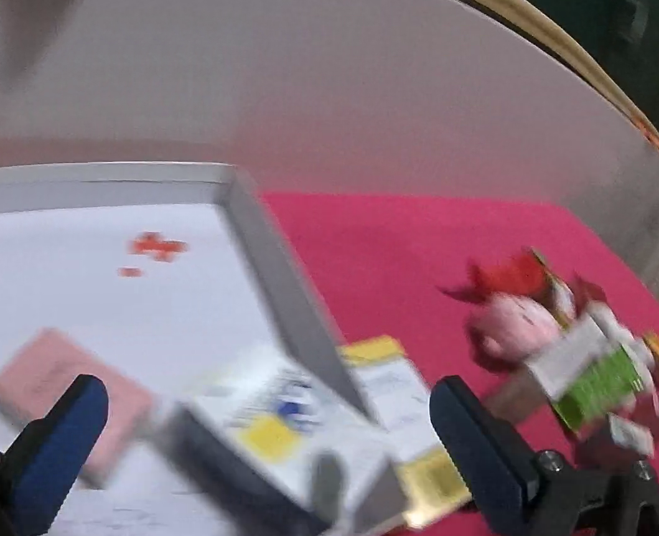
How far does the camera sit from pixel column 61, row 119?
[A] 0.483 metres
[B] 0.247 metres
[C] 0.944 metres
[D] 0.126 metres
[B] 0.247 metres

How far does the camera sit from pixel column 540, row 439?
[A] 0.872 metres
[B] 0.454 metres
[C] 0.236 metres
[C] 0.236 metres

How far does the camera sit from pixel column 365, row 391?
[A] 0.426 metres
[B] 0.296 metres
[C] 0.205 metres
[C] 0.205 metres

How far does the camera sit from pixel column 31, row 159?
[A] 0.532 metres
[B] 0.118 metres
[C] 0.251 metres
[C] 0.251 metres

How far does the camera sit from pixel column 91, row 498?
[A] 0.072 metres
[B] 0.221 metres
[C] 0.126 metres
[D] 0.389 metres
[C] 0.126 metres

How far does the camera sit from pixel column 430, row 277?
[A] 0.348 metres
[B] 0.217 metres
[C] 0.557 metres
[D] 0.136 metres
[A] 0.348 metres

